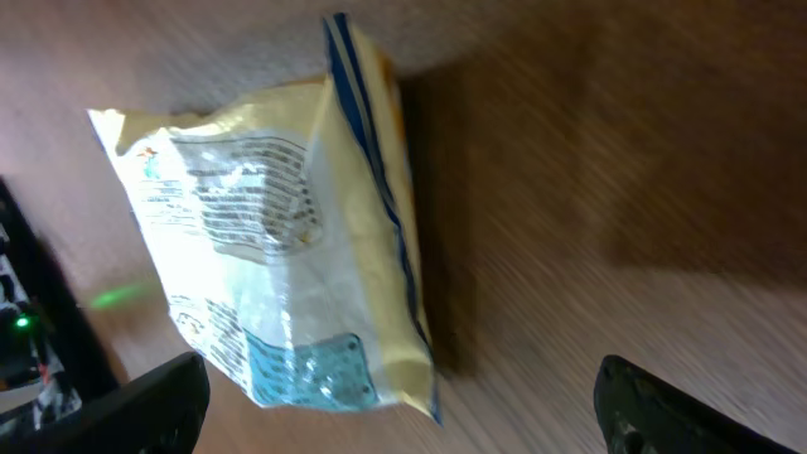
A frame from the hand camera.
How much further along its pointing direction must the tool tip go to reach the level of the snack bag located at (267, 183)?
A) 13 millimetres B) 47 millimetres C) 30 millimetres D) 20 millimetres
B
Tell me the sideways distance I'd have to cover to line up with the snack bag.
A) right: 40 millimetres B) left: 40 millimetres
B
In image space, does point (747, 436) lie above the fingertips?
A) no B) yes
A
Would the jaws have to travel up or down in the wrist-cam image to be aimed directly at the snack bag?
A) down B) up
B
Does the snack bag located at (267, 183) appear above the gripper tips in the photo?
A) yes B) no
A
